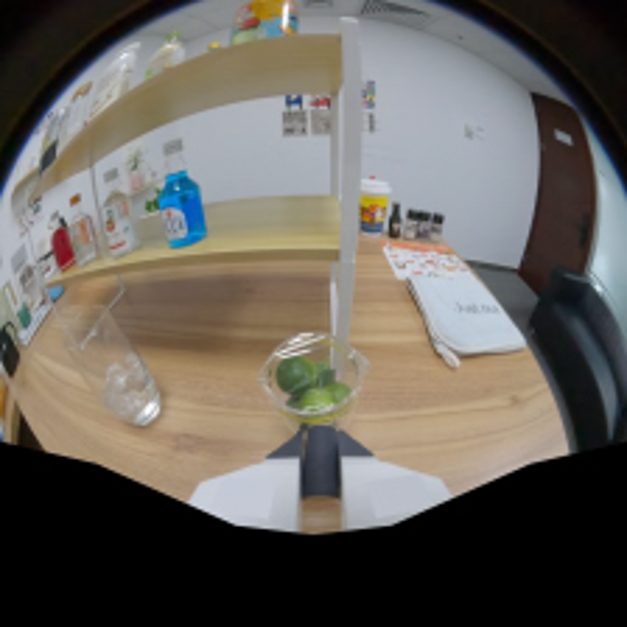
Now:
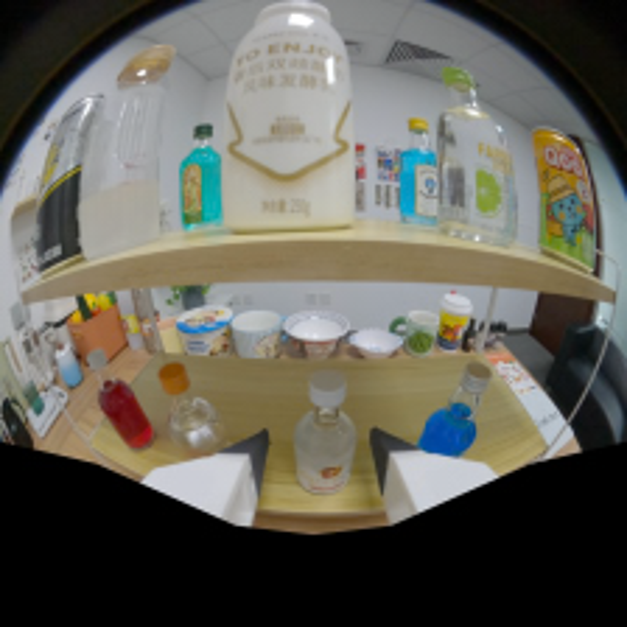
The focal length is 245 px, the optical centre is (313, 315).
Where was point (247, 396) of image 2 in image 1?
hidden
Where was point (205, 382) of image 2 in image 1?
hidden
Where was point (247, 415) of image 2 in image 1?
hidden
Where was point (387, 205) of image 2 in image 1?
[360, 129]
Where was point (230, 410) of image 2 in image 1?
hidden
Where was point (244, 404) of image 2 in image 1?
hidden
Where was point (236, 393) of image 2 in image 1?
hidden
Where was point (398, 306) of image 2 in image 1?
hidden
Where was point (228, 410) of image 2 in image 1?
hidden
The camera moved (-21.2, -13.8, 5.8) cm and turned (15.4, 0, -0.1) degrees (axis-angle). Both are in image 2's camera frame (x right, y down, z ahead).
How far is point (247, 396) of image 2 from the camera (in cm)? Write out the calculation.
In image 1: hidden, so can't triangulate
Depth by eye ≈ 24.4 cm
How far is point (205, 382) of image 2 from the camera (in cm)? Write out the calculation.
In image 1: hidden, so can't triangulate
Depth by eye ≈ 26.2 cm
